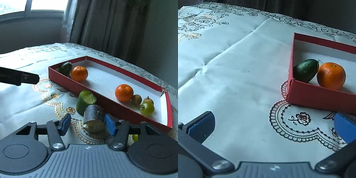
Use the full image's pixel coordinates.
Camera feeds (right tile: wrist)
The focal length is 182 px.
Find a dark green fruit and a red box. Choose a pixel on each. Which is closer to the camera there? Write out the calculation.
Dark green fruit: at (306, 70), depth ≈ 24.2 cm
Red box: at (331, 95), depth ≈ 20.8 cm
Depths: 20.8 < 24.2
Answer: red box
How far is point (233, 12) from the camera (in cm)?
53.8
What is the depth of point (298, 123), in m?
0.198
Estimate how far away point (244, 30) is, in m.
0.420
